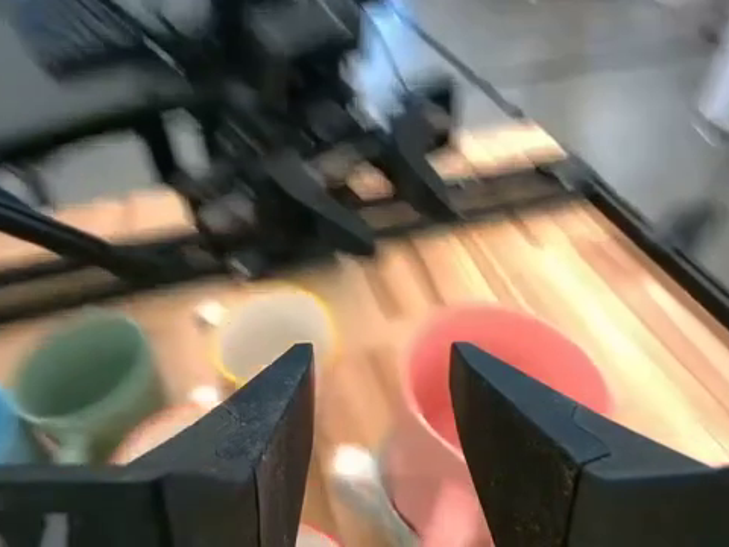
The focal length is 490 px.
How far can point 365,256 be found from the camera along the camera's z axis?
0.25 meters

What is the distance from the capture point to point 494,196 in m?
0.58

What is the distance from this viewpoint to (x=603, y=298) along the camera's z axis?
0.48 m

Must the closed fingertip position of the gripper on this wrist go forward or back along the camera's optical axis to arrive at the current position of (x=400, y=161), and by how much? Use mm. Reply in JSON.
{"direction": "forward", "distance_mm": 172}

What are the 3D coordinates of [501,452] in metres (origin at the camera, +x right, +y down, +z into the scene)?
(0.022, 0.029, 0.080)

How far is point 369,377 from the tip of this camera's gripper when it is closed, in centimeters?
31.4

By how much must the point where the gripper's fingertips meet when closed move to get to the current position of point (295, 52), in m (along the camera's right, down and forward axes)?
(-0.041, -0.133, 0.141)

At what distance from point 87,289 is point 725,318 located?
59.5 cm

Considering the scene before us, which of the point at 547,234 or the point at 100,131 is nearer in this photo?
the point at 547,234

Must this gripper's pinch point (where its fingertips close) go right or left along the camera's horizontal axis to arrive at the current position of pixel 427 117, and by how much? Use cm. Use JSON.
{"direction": "right", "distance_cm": 3.1}

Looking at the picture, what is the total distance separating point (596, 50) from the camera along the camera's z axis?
312.8 centimetres

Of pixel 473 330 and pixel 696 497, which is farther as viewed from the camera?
pixel 473 330

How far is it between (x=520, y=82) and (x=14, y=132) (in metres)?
2.73

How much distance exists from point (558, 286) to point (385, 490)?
320mm

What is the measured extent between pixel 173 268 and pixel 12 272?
6.50 inches

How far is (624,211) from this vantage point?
21.61 inches

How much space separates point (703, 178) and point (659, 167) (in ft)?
0.56

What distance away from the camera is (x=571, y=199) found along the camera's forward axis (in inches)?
23.24

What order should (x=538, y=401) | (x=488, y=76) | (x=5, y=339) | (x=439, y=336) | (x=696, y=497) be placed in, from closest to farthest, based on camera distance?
(x=696, y=497) < (x=538, y=401) < (x=439, y=336) < (x=5, y=339) < (x=488, y=76)

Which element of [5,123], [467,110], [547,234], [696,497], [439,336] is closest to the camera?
[696,497]

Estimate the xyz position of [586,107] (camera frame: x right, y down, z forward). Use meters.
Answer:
(1.154, -0.864, 2.599)

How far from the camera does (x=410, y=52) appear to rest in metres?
3.11

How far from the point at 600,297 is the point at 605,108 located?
98.73 inches

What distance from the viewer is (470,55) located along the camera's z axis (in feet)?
10.13

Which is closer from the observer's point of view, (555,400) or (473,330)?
(555,400)

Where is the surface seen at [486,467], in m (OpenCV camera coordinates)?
(0.021, 0.034, 0.086)

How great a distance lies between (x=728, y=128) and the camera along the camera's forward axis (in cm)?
243.3
